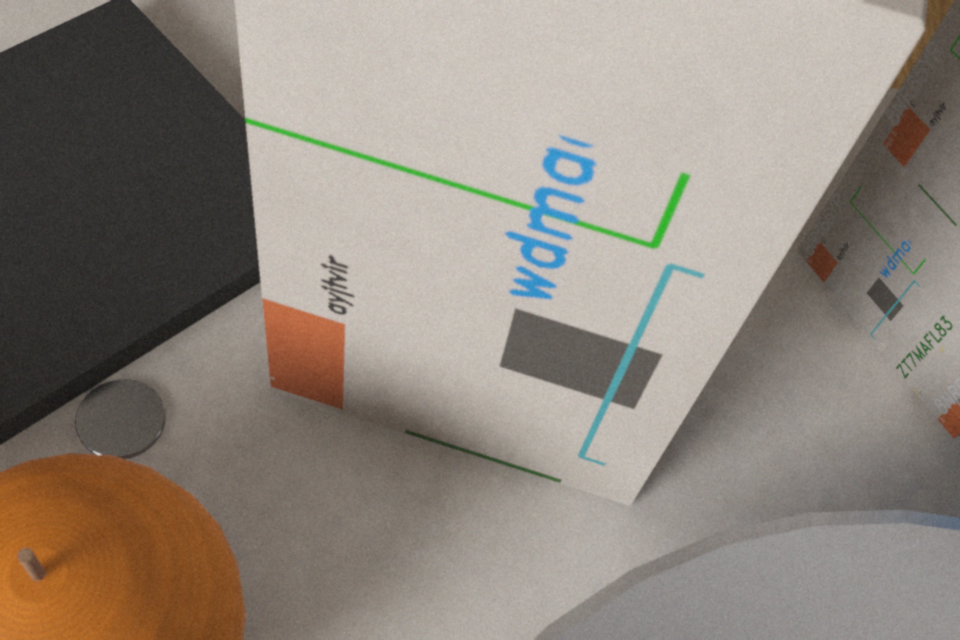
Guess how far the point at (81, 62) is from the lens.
32.5 centimetres

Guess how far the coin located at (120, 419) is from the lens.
27.8 centimetres

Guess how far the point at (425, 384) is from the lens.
26.1 centimetres

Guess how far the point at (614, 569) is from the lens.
27.5 centimetres

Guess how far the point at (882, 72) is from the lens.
15.1 centimetres

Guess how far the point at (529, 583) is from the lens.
27.1 centimetres

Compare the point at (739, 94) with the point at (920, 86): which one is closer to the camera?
the point at (739, 94)

